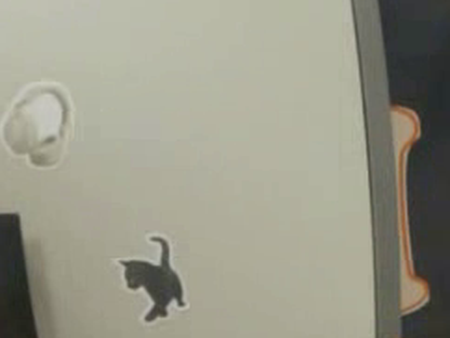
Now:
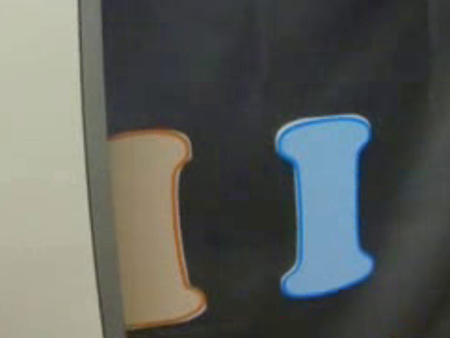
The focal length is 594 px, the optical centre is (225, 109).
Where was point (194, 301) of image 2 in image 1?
[418, 292]
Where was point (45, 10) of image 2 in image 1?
out of view
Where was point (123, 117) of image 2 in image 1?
hidden
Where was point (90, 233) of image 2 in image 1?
[367, 215]
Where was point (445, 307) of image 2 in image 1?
out of view
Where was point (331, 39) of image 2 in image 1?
out of view
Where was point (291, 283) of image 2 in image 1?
out of view
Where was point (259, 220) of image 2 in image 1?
out of view
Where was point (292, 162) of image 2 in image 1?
out of view
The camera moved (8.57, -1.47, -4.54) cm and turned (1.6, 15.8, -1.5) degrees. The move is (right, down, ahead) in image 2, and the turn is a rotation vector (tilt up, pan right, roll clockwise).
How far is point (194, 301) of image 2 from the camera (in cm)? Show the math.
Match in image 1: (418, 292)
Lens distortion: too large to triangulate
Depth by eye ≈ 81.5 cm
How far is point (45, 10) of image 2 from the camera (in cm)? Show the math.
Match in image 1: out of view, so can't triangulate
Depth by eye ≈ 42.8 cm
